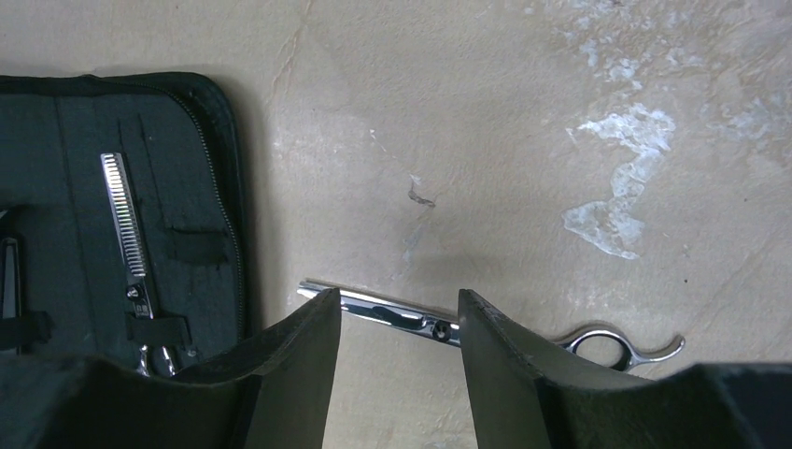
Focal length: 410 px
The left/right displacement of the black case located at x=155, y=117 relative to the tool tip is 114mm left.
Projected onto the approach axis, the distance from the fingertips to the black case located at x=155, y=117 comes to 85mm.
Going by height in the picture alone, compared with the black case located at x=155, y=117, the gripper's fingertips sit lower.
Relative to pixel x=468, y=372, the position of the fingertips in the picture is higher.
